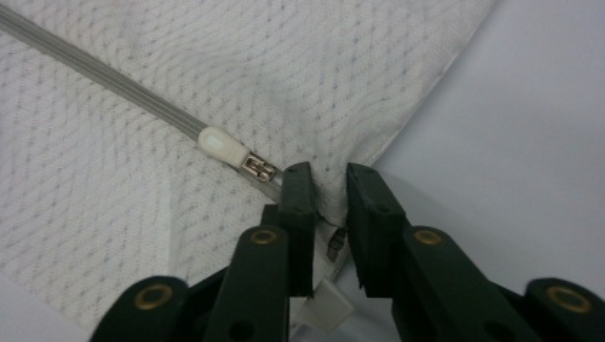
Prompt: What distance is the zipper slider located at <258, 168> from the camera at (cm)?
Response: Approximately 10.9cm

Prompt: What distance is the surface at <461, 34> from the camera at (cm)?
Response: Approximately 12.6cm

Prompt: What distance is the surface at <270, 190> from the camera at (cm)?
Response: Approximately 11.1cm

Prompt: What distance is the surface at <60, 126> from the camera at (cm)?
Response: Approximately 13.2cm

